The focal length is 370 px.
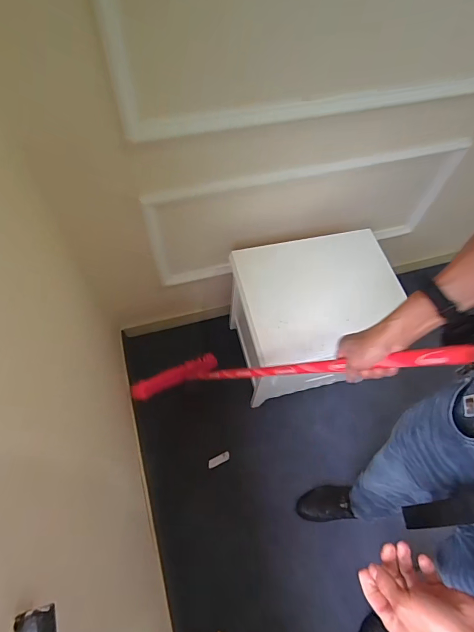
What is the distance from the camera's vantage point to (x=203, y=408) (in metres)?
1.344

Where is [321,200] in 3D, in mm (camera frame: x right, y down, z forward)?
(261, -356, 1146)

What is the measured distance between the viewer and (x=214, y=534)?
3.914 ft

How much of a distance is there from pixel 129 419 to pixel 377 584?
38.26 inches

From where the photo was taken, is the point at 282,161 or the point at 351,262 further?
the point at 351,262

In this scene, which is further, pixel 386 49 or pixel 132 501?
pixel 132 501

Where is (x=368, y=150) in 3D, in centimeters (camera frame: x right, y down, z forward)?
(36.0, -45.2, 101.5)

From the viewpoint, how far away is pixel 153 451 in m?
1.261

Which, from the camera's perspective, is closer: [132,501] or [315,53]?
[315,53]

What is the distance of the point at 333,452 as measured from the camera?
1.318m

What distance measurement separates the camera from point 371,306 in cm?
105.8

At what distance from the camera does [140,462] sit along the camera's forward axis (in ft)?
4.020

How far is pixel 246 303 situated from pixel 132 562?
0.811m

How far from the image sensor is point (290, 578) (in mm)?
1153

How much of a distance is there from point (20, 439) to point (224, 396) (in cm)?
64.5

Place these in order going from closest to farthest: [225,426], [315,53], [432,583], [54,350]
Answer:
[432,583], [315,53], [54,350], [225,426]

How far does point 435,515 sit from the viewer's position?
49.6cm

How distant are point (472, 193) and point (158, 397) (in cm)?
137.3

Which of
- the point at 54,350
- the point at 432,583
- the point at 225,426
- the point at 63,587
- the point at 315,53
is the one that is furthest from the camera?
the point at 225,426

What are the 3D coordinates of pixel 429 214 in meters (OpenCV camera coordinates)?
(0.723, -0.383, 1.401)

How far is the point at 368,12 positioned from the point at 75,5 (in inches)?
19.50

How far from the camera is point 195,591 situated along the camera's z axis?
1.105 meters

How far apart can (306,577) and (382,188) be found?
1.242 metres
